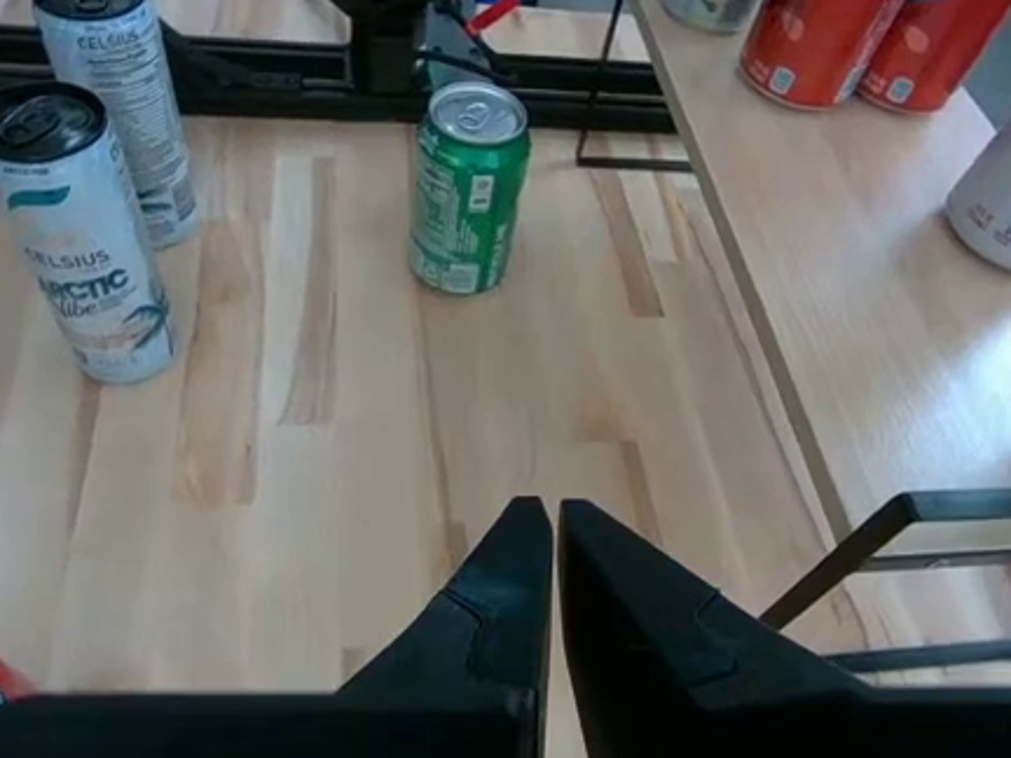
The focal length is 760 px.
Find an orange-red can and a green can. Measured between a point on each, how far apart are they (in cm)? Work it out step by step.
Orange-red can: pixel (820, 29), depth ≈ 38.0 cm
Green can: pixel (471, 132), depth ≈ 40.9 cm
Offset across the image ≈ 18.2 cm
Depth offset = 40.9 - 38.0 = 2.9 cm
Straight-line distance = sqrt(offset across the image^2 + depth offset^2) = sqrt(18.2^2 + 2.9^2) = 18.4 cm
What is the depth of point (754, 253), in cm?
34.7
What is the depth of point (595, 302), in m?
0.517
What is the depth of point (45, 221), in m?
0.326
